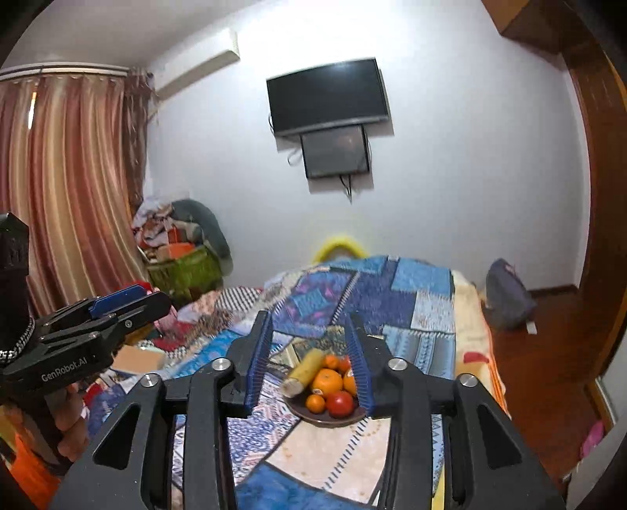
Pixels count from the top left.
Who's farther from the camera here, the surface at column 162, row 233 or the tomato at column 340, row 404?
When the surface at column 162, row 233 and the tomato at column 340, row 404 are compared by camera distance, the farther is the surface at column 162, row 233.

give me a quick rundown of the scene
It's a room with pale walls, striped curtains on the left and a reddish-brown floor on the right. A bed or similar surface with a blue patchwork cover fills the middle, with a dish of fruit on it and clothes piled up at the left. Black gripper jaws with blue pads reach in from the bottom.

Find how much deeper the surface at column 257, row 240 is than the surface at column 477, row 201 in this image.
The range offset of the surface at column 257, row 240 beyond the surface at column 477, row 201 is 0.53 m.

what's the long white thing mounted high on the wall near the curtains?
an air conditioner unit

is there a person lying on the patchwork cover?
No, nobody is lying on it.

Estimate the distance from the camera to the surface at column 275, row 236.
Measured from the camera, the surface at column 275, row 236 is 1.72 m away.

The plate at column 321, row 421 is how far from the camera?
The plate at column 321, row 421 lies at roughly 0.34 m from the camera.

